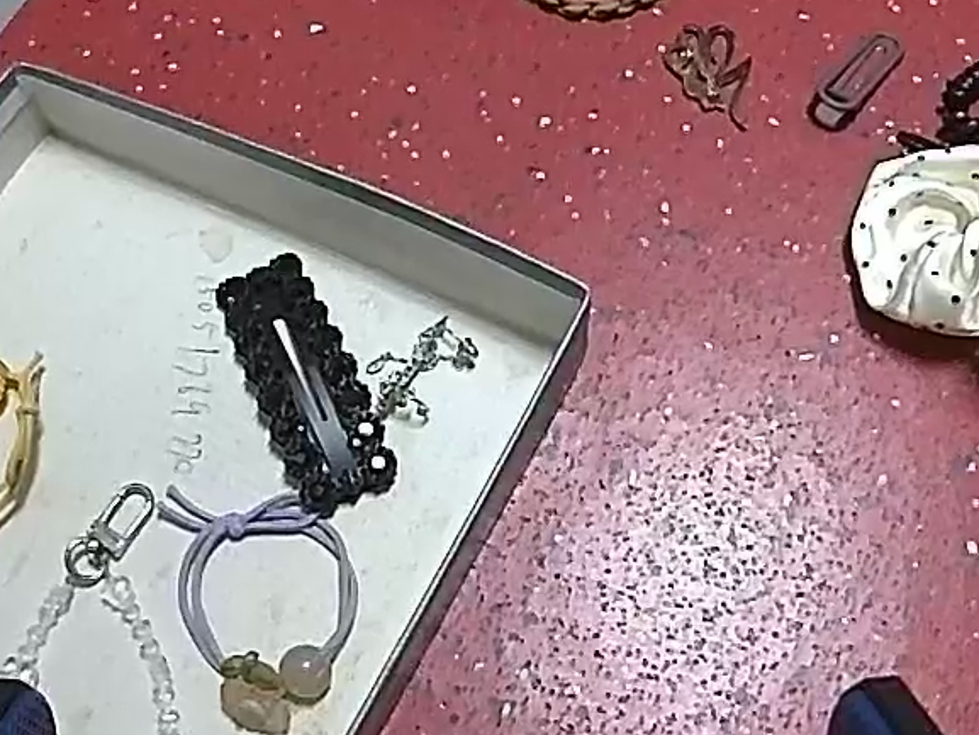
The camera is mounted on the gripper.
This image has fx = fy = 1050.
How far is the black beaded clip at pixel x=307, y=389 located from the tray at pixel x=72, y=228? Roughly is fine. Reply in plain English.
The distance is about 107 mm.
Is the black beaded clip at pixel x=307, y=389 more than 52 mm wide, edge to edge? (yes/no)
no
